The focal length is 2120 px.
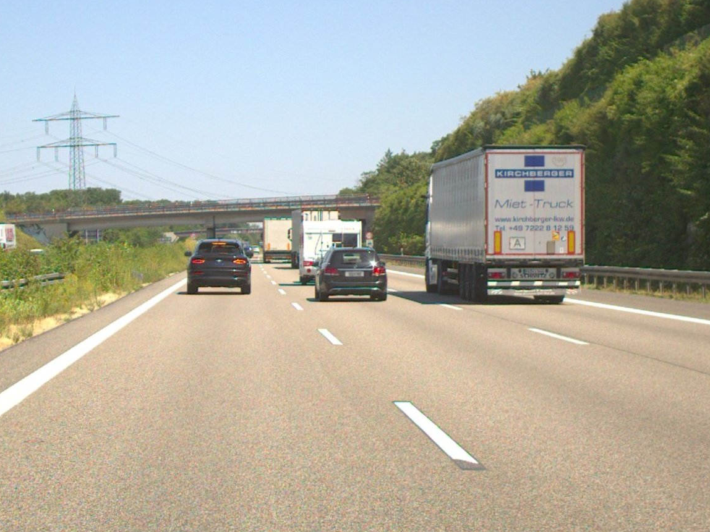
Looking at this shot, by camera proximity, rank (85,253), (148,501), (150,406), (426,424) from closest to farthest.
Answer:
(148,501) → (426,424) → (150,406) → (85,253)

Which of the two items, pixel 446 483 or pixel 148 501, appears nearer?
pixel 148 501

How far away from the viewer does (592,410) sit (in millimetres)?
19433

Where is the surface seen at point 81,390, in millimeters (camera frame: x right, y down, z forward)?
(-2828, 1286, 21801)

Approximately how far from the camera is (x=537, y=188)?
174 ft

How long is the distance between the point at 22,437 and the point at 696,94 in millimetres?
62553

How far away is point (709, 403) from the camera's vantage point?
799 inches

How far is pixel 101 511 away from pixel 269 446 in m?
4.10

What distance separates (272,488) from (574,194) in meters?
40.3

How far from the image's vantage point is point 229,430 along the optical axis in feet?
56.7

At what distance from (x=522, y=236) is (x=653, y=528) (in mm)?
41546

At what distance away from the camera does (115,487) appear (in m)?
13.3

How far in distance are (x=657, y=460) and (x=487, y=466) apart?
132 cm

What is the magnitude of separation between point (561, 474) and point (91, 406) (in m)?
6.79

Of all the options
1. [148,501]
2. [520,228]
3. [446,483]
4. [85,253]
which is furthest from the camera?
[85,253]

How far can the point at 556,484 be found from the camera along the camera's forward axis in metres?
13.7

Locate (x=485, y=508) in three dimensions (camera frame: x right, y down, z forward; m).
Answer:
(0.75, 1.40, 12.30)

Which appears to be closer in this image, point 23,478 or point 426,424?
point 23,478

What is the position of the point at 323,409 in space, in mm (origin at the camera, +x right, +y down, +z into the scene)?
(-287, 1308, 19379)

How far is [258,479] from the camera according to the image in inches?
541

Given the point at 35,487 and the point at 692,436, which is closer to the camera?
the point at 35,487

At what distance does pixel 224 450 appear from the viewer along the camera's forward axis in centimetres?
1554

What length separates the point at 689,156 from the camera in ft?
237
